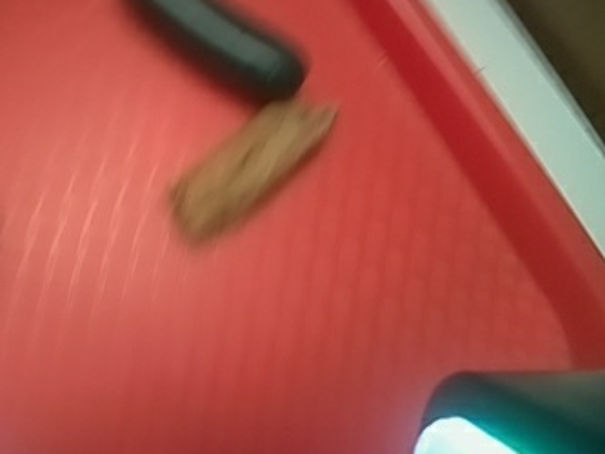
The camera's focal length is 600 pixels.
[request] Which one is less deep in the scene, the point at (565,153) or the point at (51,282)?
[reply] The point at (51,282), I think.
[request] I need to know if the point at (218,276) is closer than 25 centimetres to the camera.
[reply] yes
[request] Depth to the point at (138,60), please. (in cm)
[reply] About 19.6 centimetres.
[request] Work out how far the point at (37,4) is from the point at (13,420). (in cm)
[reply] approx 13.7 centimetres
[request] Taking 10 centimetres as the threshold, is the point at (37,4) beyond it from the camera?
[reply] yes
[request] please estimate depth for the point at (142,162)
(in cm)
[reply] 19.1 centimetres, roughly.
[request] Estimate depth: the point at (13,420). (in cm)
[reply] Roughly 16.6 centimetres.
